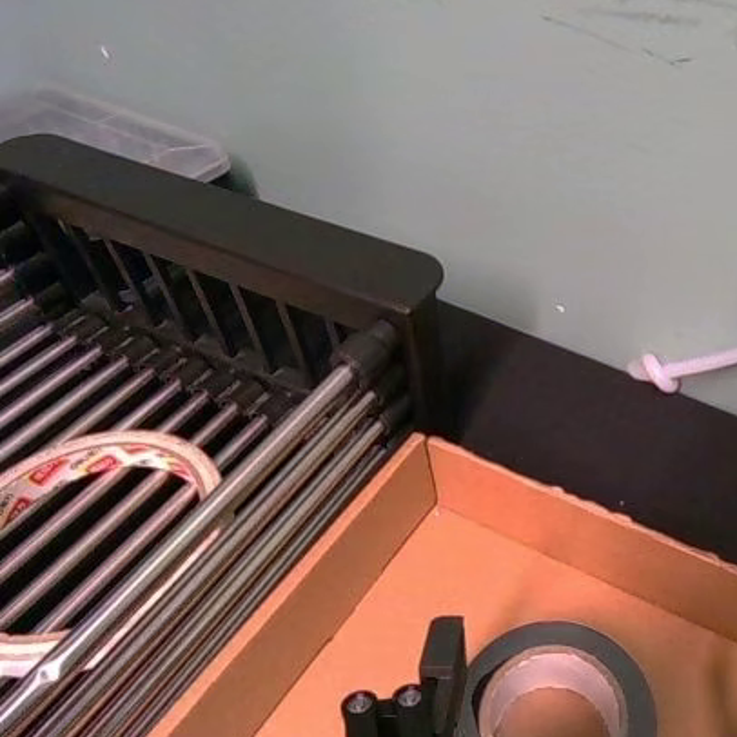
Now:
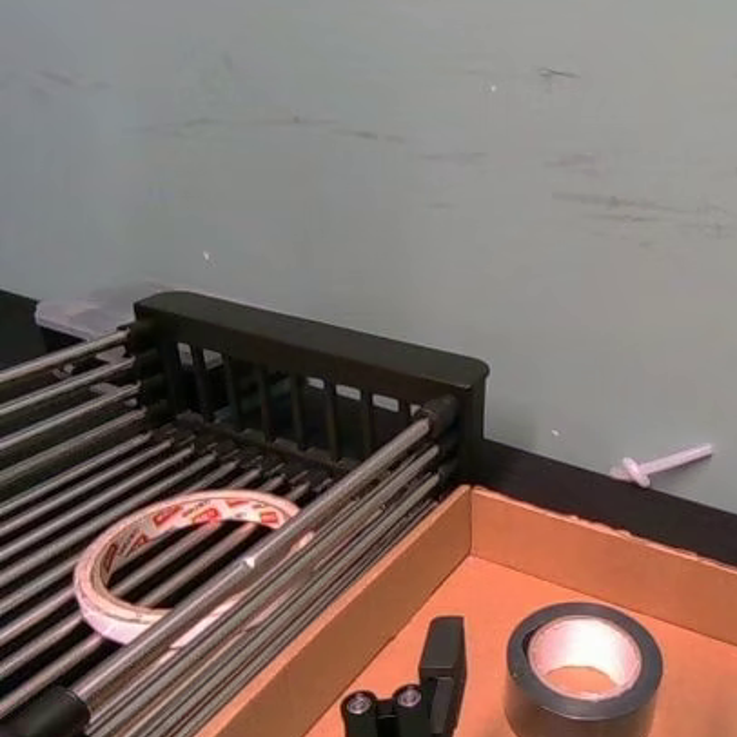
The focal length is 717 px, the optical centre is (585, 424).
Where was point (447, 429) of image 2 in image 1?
[386, 366]
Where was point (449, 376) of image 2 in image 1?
[384, 293]
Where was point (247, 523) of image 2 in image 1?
[157, 471]
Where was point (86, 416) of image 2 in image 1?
out of view
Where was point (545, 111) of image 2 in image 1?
out of view
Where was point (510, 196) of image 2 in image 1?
out of view
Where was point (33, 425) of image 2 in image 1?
out of view
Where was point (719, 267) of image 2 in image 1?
out of view
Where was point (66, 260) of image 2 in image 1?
out of view
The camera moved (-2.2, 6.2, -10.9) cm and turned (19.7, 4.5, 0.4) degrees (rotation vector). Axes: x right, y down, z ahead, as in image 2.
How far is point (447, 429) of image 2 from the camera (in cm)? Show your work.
Same point in image 1: (386, 366)
Lens distortion: small
Without the rotation = (386, 366) rotated by (-19.7, -4.5, -0.4) degrees = (316, 621)
Disparity in y = 621 - 429 = 192 px
Pixels from centre = 621 - 424 = 197 px
Depth = (focal length * move down - pixels from centre * move ahead) / disparity = (717 * 6.2 - 197 * (-10.9)) / 192 = (4445.4 - (-2147.3)) / 192 = 6592.7 / 192 = 34.3 cm
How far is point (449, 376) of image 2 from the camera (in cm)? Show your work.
Same point in image 1: (384, 293)
Lens distortion: small
Without the rotation = (384, 293) rotated by (-19.7, -4.5, -0.4) degrees = (322, 544)
Disparity in y = 544 - 376 = 168 px
Pixels from centre = 544 - 424 = 120 px
Depth = (focal length * move down - pixels from centre * move ahead) / disparity = (717 * 6.2 - 120 * (-10.9)) / 168 = (4445.4 - (-1308)) / 168 = 5753.4 / 168 = 34.2 cm
